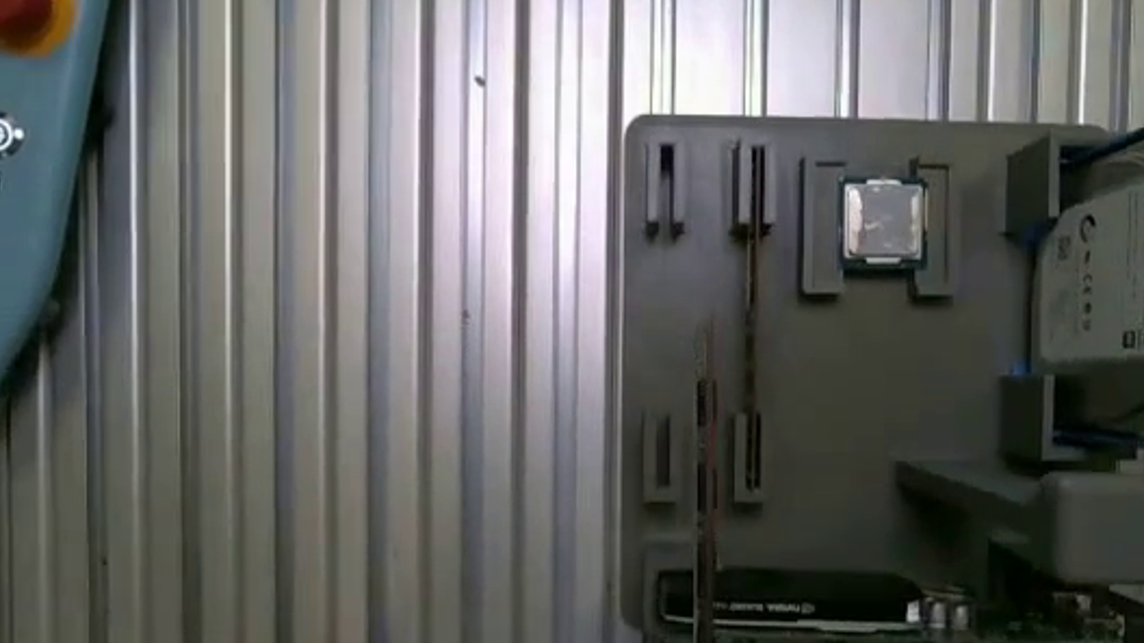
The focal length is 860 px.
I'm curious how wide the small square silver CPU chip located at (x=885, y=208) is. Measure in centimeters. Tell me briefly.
Approximately 3.3 centimetres.
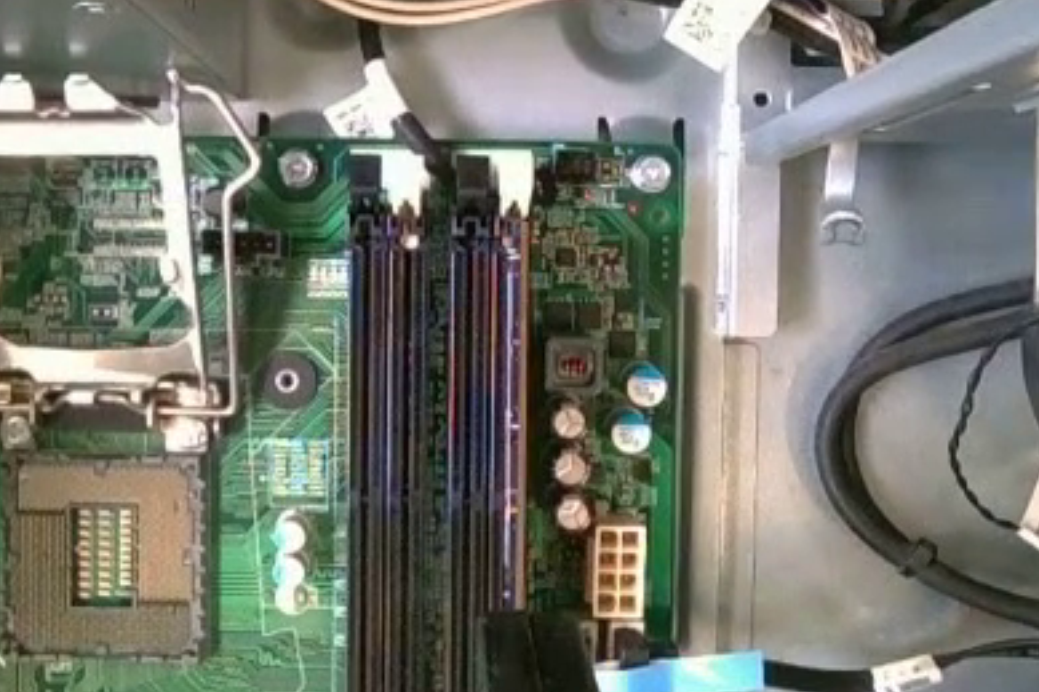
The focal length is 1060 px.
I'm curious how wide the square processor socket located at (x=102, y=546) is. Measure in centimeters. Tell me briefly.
Approximately 4.0 centimetres.
